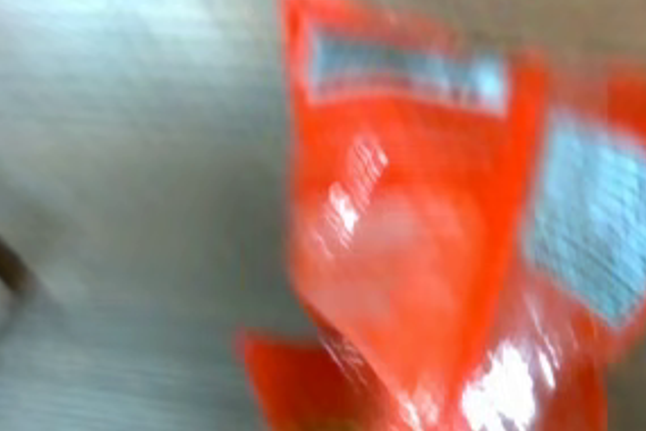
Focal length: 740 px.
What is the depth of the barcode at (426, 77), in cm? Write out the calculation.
True size ~ 4.2 cm
Endpoints: (310, 62), (507, 89)
Size in pixels = sqrt((507 - 310)**2 + (89 - 62)**2) = 199 px
Depth = focal length * true size / size in pixels = 740 * 4.2 / 199 = 15.6 cm
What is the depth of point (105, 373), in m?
0.208
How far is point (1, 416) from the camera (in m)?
0.217
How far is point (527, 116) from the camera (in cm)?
14.1
